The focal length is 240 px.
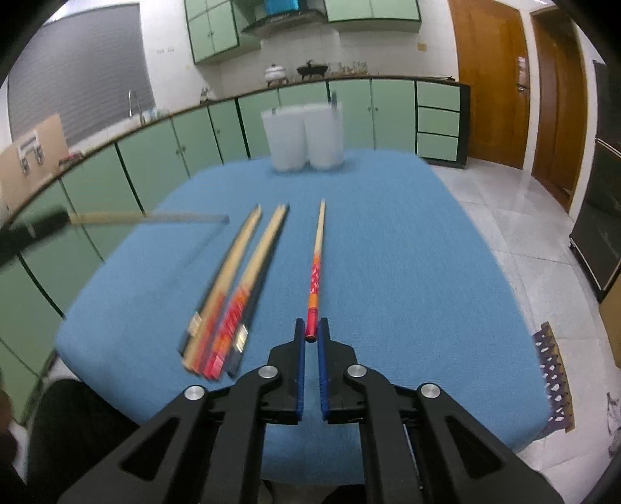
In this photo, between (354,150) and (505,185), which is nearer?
(354,150)

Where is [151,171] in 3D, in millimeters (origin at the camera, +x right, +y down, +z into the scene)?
(-1088, -634, 1269)

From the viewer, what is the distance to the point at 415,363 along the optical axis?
143 mm

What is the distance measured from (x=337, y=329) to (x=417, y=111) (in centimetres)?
204.6

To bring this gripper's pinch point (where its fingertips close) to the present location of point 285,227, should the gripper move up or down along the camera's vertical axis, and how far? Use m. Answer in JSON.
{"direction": "up", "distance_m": 0.081}

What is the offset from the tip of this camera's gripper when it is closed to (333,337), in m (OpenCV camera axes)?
(0.016, 0.018, 0.041)

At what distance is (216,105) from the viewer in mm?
1690

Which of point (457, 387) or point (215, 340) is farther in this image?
point (215, 340)

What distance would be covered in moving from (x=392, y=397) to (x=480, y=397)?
112 millimetres

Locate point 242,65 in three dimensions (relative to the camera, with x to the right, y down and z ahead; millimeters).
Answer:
(-817, -2372, 2022)

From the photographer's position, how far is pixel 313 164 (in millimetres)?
443

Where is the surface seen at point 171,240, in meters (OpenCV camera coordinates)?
(-0.211, -0.035, 0.316)

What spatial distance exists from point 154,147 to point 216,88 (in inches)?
65.15

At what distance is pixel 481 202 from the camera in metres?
1.241

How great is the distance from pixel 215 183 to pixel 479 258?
0.499 metres

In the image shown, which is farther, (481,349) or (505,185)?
(505,185)

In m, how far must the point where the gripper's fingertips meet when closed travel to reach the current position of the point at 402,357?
0.071

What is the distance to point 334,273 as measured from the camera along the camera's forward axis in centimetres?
21.9

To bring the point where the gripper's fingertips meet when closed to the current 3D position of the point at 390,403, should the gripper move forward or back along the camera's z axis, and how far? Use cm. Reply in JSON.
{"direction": "back", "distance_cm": 7.0}

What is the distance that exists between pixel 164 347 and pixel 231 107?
2.427 meters

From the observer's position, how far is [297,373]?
0.080 m

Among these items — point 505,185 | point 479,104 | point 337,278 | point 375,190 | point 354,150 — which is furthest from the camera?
point 479,104

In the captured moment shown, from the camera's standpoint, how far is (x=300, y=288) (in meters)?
0.210

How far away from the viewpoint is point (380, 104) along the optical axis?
62.38 inches

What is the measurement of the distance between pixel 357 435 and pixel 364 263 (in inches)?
6.05

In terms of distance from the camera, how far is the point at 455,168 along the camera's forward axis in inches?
66.38

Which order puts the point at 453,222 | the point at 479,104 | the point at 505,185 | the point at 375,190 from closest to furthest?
the point at 453,222 < the point at 375,190 < the point at 505,185 < the point at 479,104
